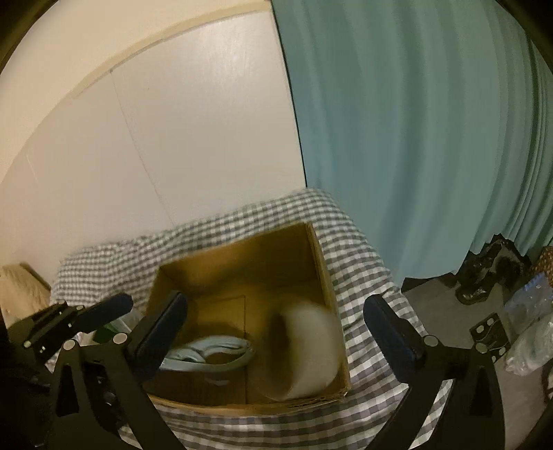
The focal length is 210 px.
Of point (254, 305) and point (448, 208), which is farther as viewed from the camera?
point (448, 208)

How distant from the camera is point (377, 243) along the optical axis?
2.448ft

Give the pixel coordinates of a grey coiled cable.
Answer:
[214, 351]

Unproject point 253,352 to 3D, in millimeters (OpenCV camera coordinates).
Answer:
(-29, 156, 244)

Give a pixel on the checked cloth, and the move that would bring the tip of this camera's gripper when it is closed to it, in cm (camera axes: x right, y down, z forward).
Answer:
(359, 249), offset (13.7, -0.6, 20.6)

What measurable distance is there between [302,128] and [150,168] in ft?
1.06

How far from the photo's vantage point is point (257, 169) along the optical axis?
0.42m

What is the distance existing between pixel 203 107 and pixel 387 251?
79.4 cm

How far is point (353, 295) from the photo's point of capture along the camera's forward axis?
0.897 ft

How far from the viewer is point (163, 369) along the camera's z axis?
0.651 ft

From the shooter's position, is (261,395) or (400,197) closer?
(261,395)

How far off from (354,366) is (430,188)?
630mm

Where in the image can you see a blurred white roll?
(308, 350)

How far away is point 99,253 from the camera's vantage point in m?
0.43

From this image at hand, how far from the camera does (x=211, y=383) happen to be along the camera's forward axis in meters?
0.22

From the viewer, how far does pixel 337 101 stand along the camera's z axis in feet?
1.28

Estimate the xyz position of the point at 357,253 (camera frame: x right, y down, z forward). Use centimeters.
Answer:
(13.1, 3.5, 32.9)

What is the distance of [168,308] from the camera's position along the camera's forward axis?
87 mm

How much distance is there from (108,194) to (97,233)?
14.4 centimetres

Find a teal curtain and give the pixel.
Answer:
(415, 138)

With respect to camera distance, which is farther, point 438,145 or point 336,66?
point 438,145

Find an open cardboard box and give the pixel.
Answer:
(321, 263)
